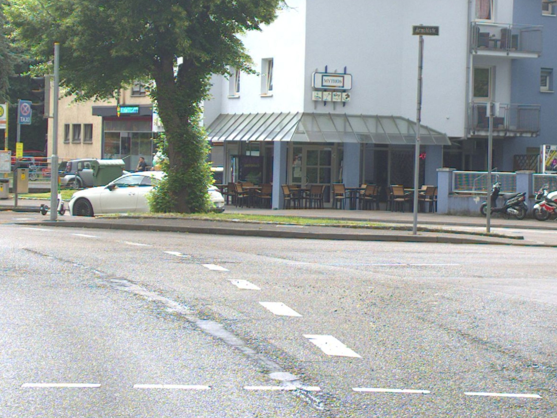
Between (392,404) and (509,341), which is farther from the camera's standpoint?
(509,341)

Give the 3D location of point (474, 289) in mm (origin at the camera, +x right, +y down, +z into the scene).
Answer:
(2370, 972, 19755)

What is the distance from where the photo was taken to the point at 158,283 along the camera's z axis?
18850mm

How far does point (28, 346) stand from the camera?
12.6m

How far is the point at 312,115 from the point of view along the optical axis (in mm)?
56658

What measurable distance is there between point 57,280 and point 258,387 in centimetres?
902

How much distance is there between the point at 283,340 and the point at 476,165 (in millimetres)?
48911

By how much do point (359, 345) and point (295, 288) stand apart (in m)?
5.63

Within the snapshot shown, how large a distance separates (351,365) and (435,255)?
52.3 ft

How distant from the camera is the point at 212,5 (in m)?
37.4

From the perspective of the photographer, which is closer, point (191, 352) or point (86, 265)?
point (191, 352)

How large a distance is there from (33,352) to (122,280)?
727 cm

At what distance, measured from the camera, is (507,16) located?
60274 mm

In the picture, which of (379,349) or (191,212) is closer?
(379,349)

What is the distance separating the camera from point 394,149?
60192 millimetres

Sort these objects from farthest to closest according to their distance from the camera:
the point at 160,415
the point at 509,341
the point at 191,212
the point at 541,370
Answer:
the point at 191,212
the point at 509,341
the point at 541,370
the point at 160,415

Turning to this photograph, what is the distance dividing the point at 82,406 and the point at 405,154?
50.7 metres

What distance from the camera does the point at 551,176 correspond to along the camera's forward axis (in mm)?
50180

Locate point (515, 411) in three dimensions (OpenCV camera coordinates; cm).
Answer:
(144, 122, 998)

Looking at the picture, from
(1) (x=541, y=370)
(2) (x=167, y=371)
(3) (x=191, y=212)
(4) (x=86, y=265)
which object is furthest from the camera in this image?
(3) (x=191, y=212)

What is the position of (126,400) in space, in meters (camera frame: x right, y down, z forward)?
(-0.92, 1.15, 9.95)

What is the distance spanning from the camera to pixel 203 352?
12.5m

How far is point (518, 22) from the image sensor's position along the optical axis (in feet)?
198
